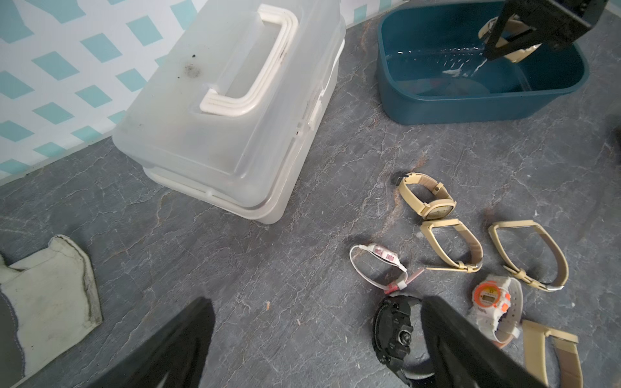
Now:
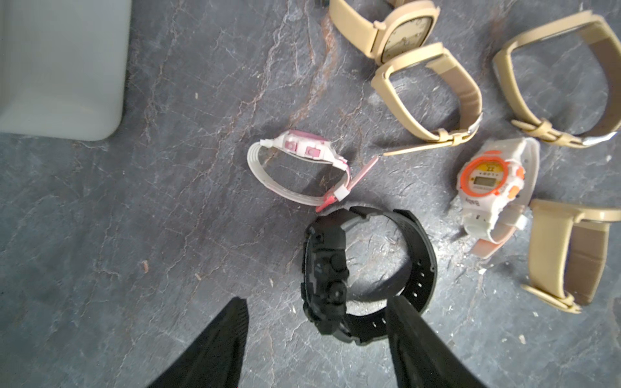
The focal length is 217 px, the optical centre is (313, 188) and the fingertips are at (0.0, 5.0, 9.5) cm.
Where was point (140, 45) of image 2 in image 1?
[299, 183]
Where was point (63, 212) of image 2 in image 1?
[231, 259]
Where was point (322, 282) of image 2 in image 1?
[398, 330]
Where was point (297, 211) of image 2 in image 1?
[369, 292]
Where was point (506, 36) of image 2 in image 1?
[494, 218]
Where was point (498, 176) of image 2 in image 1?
[495, 296]
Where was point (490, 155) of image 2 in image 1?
[490, 283]
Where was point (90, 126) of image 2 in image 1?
[265, 215]
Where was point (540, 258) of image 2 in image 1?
[531, 362]
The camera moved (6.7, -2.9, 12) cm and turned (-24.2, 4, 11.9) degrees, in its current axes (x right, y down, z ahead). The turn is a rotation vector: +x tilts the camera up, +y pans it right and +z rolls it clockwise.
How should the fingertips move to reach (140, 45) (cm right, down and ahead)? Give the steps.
Same point in image 1: (299, 183)
Lens distortion: small
Corrected for the turn = (299, 183) rotated by (24.2, -4, -11.9) degrees = (270, 90)
Parallax in x = 270 - 140 = 130 px
Pixels from centre = 270 - 313 = -43 px
Depth = (focal length × move right - pixels from centre × move ahead) / parallax = (217 × 6.7 - (-43) × 12) / 130 = (1453.9 - (-516)) / 130 = 1969.9 / 130 = 15.2 cm
Right of the camera ≈ -12.2 cm
Down from the camera ≈ -9.4 cm
From the fingertips = (right, down, depth) - fingertips = (-12.2, -9.4, 15.2) - (0.0, 5.0, 9.5) = (-12.2, -14.4, 5.7) cm
Between the fingers? no
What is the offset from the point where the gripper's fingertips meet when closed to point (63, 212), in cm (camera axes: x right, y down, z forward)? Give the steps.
Same point in image 1: (231, 259)
Lens distortion: small
Corrected for the turn = (231, 259) rotated by (24.2, -4, -11.9) degrees = (225, 182)
Parallax in x = 225 - 63 = 162 px
Pixels from centre = 225 - 313 = -88 px
Depth = (focal length × move right - pixels from centre × move ahead) / parallax = (217 × 6.7 - (-88) × 12) / 162 = (1453.9 - (-1056)) / 162 = 2509.9 / 162 = 15.5 cm
Right of the camera = (x - centre x) × depth / focal length = (63 - 313) × 15.5 / 217 = -17.9 cm
Down from the camera = (y - centre y) × depth / focal length = (212 - 188) × 15.5 / 217 = 1.7 cm
From the fingertips = (right, down, depth) - fingertips = (-17.9, 1.7, 15.5) - (0.0, 5.0, 9.5) = (-17.9, -3.3, 6.0) cm
Between the fingers? no
